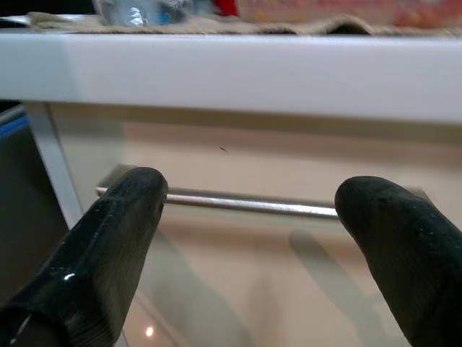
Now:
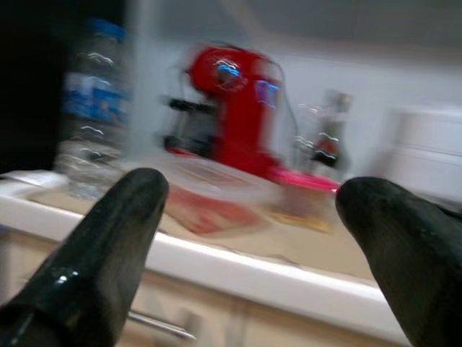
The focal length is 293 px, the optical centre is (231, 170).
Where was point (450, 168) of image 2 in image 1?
out of view
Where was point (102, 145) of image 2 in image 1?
out of view
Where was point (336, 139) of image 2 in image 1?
out of view
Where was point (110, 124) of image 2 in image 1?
out of view
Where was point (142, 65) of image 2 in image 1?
out of view
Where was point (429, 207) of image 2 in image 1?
on the gripper
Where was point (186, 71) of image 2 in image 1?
out of view
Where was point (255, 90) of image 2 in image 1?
out of view
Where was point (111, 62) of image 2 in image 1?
out of view
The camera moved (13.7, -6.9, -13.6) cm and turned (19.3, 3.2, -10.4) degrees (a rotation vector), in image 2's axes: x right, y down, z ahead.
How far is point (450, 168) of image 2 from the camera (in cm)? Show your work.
Match in image 1: out of view, so can't triangulate
Depth by eye: about 51.9 cm
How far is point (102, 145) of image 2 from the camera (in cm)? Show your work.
Match in image 1: out of view, so can't triangulate
Depth by eye: about 33.9 cm
